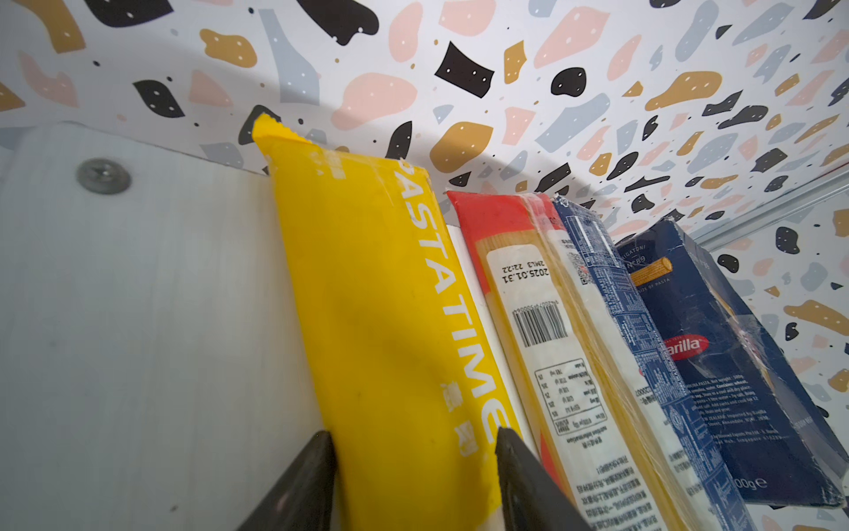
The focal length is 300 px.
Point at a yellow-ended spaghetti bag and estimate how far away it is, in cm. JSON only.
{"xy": [420, 437], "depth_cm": 9.4}
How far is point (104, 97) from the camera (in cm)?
20.5
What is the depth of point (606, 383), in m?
0.156
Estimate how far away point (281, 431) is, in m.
0.096
